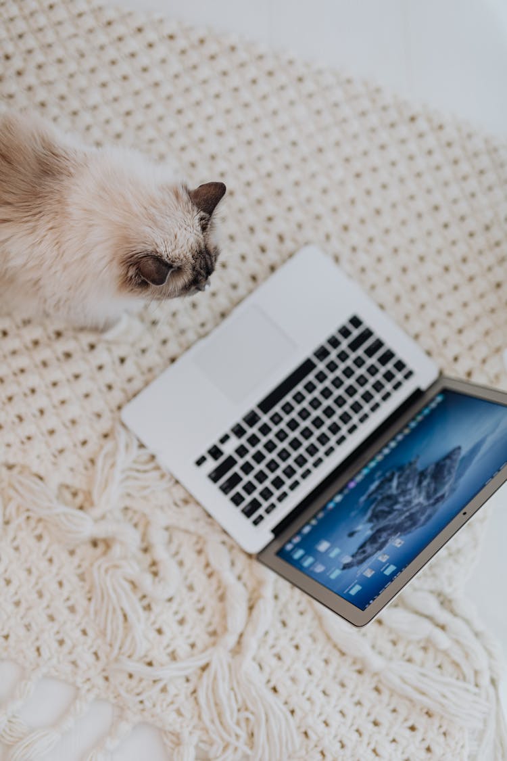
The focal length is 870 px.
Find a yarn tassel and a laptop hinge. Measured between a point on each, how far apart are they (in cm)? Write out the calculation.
Yarn tassel: pixel (408, 675), depth ≈ 108.8 cm
Laptop hinge: pixel (346, 462), depth ≈ 110.3 cm
Gap across the image ≈ 27.4 cm
Depth gap = 110.3 − 108.8 = 1.5 cm
Distance = √(gap across the image² + depth gap²) = √(27.4² + 1.5²) = 27.4 cm
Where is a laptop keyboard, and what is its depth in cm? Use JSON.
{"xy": [303, 420], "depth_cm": 110.3}
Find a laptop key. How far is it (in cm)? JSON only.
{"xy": [286, 385], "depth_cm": 111.0}
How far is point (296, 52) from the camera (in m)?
1.208
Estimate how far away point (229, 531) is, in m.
1.086
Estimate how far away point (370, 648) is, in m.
1.100
